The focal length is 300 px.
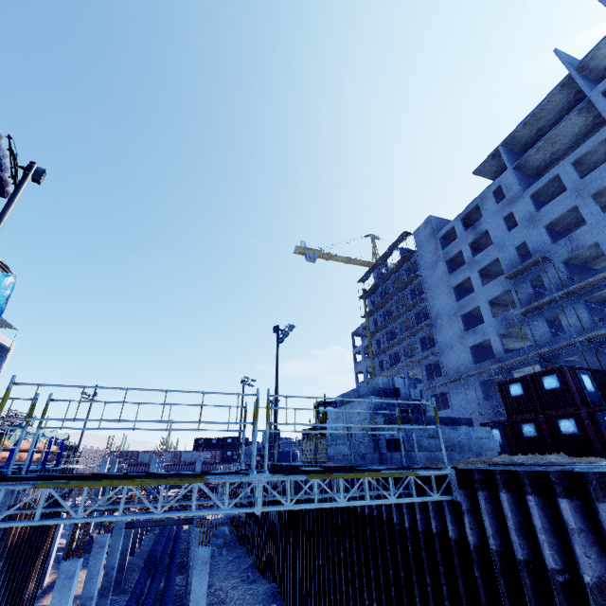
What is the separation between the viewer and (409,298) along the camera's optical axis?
155ft

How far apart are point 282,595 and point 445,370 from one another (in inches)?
1167

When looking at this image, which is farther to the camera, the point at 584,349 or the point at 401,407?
the point at 584,349

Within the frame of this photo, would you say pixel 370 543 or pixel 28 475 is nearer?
pixel 28 475

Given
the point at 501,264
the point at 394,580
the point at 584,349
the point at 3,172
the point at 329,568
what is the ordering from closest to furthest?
the point at 394,580 < the point at 329,568 < the point at 3,172 < the point at 584,349 < the point at 501,264

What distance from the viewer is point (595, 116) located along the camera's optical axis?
28234 millimetres

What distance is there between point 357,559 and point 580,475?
761 centimetres

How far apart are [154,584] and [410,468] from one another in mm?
20292

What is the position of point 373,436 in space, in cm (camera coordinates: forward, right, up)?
(1061, 247, -469)

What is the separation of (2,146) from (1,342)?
1102 inches

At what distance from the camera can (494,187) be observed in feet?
114

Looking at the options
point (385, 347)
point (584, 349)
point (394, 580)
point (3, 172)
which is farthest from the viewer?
point (385, 347)

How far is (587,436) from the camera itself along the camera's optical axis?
1711 centimetres

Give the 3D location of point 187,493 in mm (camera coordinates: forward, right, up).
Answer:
(38469, -14726, -24223)

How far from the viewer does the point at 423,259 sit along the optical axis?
148ft

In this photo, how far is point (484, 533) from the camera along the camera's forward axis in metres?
5.60

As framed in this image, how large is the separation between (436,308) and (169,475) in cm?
4177

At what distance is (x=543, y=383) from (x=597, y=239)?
1426 cm

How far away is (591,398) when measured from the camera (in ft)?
59.4

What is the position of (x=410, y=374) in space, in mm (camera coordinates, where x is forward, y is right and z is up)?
(48594, 17236, -11465)

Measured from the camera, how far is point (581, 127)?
29109 mm

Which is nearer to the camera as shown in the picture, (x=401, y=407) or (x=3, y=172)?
(x=401, y=407)

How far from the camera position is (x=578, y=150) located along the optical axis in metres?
27.0
